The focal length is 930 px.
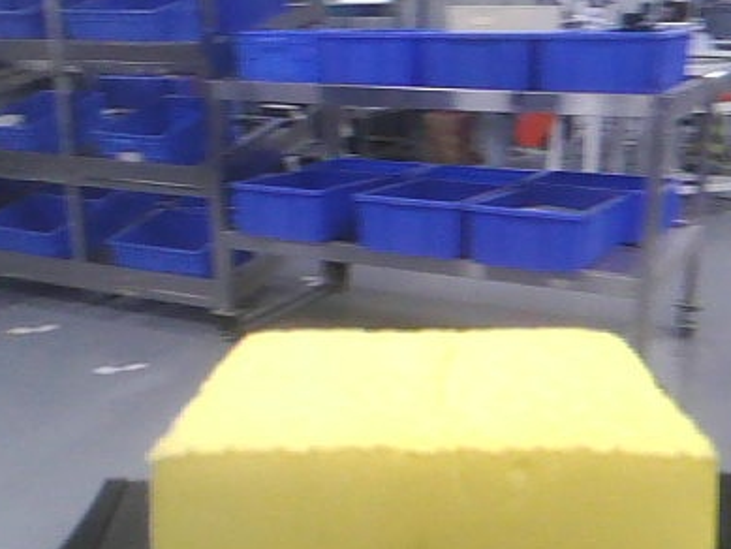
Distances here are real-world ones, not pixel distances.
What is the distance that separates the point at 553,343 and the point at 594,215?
7.862ft

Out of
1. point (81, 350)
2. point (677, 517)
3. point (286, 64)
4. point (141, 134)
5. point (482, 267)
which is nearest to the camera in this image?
point (677, 517)

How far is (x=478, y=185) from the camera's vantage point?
2.907 meters

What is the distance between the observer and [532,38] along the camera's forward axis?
2.339 metres

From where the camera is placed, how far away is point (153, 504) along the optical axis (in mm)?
87

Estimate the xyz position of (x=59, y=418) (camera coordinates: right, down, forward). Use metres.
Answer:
(-0.804, 0.380, 2.523)

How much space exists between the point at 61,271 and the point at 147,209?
412 mm

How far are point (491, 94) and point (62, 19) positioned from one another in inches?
57.35

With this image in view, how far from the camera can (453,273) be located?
8.214 feet

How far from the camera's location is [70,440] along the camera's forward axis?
7.888ft

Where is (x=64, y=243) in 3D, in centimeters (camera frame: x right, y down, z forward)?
(-102.0, -10.6, 326.6)

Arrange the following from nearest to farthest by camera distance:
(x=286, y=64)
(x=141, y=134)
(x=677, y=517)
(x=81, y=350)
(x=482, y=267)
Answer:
1. (x=677, y=517)
2. (x=482, y=267)
3. (x=286, y=64)
4. (x=81, y=350)
5. (x=141, y=134)

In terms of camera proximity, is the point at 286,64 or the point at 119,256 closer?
the point at 286,64

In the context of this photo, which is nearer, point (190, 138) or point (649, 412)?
point (649, 412)

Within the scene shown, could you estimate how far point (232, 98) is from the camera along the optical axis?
2824 millimetres

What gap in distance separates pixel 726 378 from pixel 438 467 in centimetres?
273.3

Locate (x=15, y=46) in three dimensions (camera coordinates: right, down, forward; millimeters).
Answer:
(-1126, -741, 3128)

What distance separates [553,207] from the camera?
9.096 ft

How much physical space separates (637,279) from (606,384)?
2327 mm

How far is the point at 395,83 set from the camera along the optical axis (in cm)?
253.3

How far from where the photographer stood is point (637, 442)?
8.0 centimetres

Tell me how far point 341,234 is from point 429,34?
2.124 ft

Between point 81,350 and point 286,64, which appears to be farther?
point 81,350
